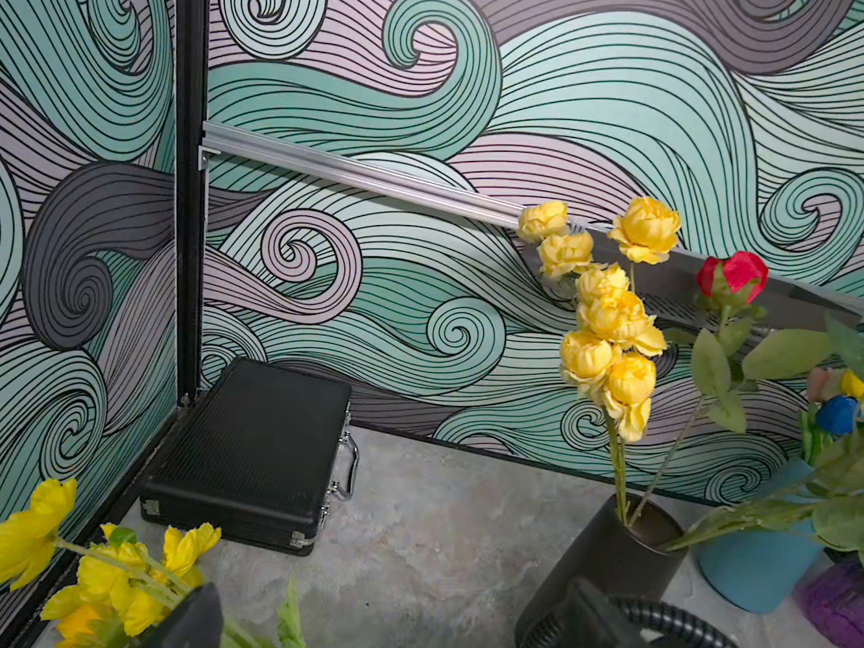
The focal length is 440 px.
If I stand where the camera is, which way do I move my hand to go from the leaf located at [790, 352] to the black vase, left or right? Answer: Left
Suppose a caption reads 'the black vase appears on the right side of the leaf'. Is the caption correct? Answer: No
